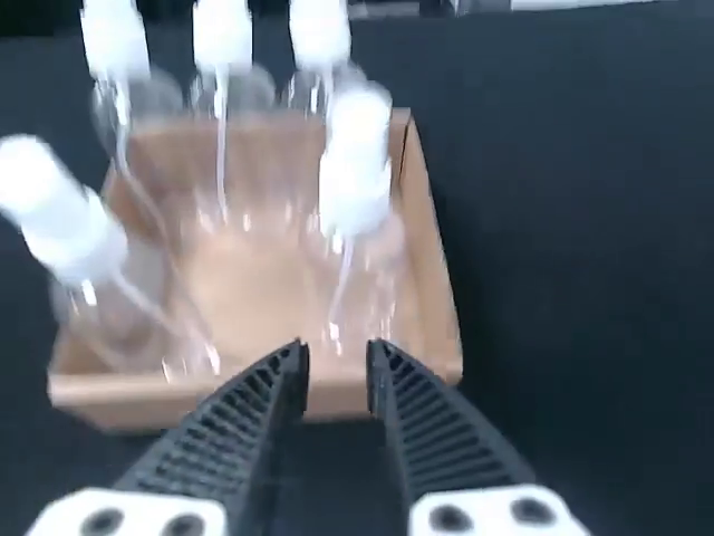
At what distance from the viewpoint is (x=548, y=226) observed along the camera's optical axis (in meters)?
0.287

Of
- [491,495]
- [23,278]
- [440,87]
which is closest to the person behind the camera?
[491,495]

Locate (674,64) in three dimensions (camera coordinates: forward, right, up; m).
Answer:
(0.355, 0.227, 0.138)

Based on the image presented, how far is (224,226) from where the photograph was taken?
11.66 inches

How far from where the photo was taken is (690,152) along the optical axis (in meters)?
0.312

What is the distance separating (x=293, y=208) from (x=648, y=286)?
0.196m

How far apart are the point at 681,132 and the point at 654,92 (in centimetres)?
3.8

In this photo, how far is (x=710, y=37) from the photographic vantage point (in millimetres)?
370

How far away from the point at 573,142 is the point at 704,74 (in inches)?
4.81

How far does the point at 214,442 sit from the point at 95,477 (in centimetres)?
16.9

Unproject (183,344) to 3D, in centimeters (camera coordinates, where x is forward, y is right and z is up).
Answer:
(25.4, -8.4, -4.2)

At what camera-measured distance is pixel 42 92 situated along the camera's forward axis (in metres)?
0.355

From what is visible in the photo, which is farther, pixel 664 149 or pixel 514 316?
pixel 664 149

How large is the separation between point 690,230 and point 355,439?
0.216 meters

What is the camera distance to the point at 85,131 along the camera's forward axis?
1.102ft

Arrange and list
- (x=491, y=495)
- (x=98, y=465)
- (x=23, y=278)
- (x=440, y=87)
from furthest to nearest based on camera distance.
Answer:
(x=440, y=87) → (x=23, y=278) → (x=98, y=465) → (x=491, y=495)

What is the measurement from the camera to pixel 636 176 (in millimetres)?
303

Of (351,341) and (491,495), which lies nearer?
(491,495)

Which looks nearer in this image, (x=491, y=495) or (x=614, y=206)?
(x=491, y=495)

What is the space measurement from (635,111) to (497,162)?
0.105 m

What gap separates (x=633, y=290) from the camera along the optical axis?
0.262m

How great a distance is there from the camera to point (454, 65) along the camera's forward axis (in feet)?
1.165

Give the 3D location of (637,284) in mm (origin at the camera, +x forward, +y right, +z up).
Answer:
(264, 149, -12)
